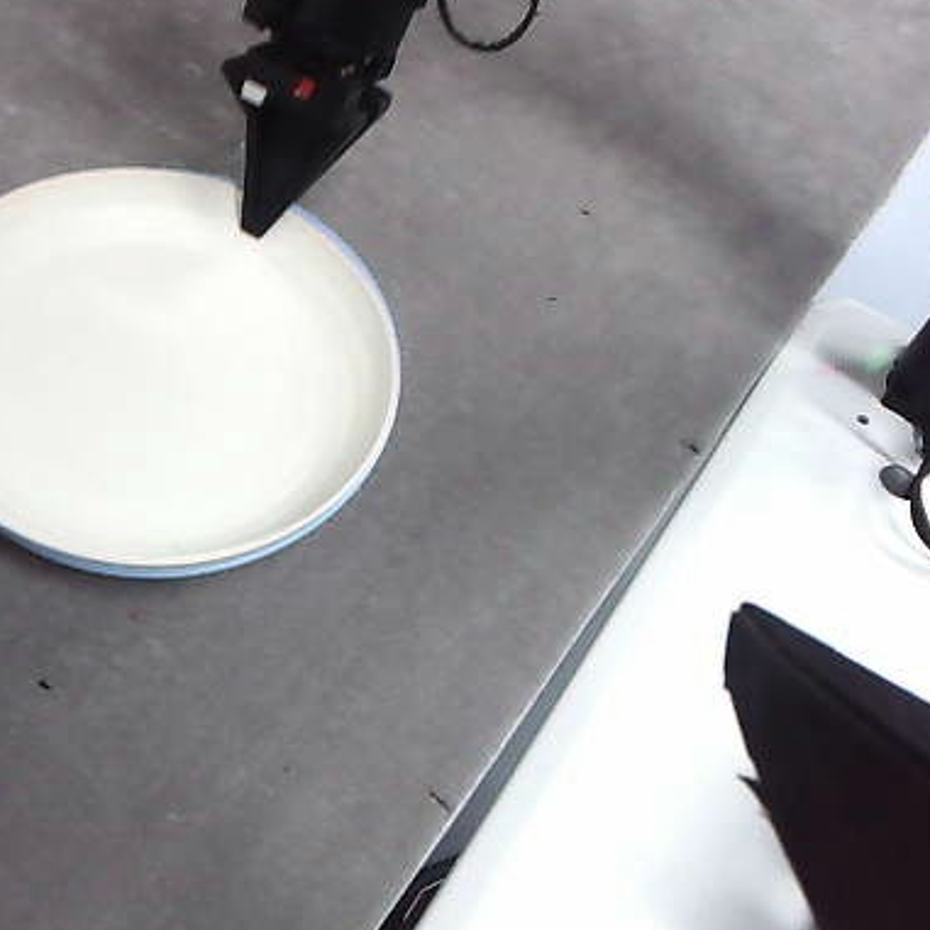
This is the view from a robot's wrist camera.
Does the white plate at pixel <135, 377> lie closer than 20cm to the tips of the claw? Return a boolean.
False
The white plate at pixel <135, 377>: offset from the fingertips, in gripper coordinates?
8.7cm left, then 10.9cm down, then 37.4cm forward
